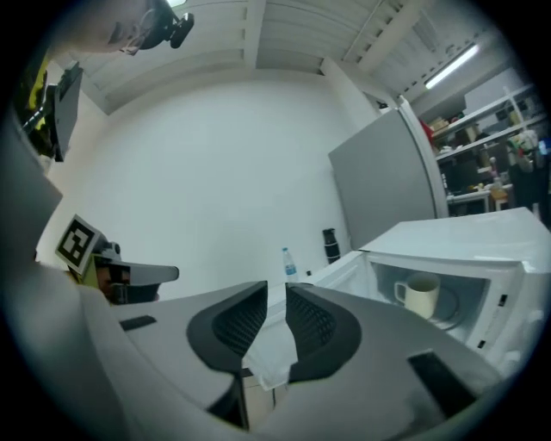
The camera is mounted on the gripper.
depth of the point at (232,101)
78.8 centimeters
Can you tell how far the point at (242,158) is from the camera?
77.2 centimeters
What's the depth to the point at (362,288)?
29.7 centimeters
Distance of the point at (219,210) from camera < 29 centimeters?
Nope
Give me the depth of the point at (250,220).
75.4 centimeters
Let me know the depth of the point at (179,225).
65.9 centimeters
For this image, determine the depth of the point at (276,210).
79.4 centimeters
